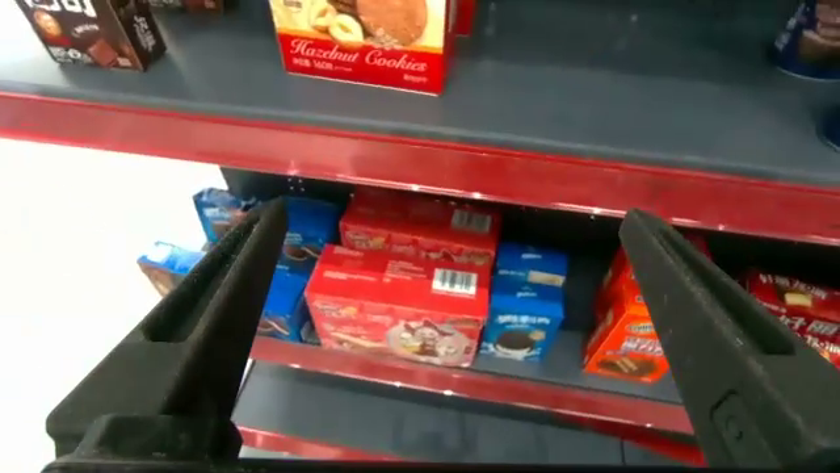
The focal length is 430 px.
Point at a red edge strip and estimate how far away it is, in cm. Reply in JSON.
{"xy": [710, 201], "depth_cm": 30.0}
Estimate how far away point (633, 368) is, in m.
0.60
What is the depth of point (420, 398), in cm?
95.1
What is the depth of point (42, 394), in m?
1.03
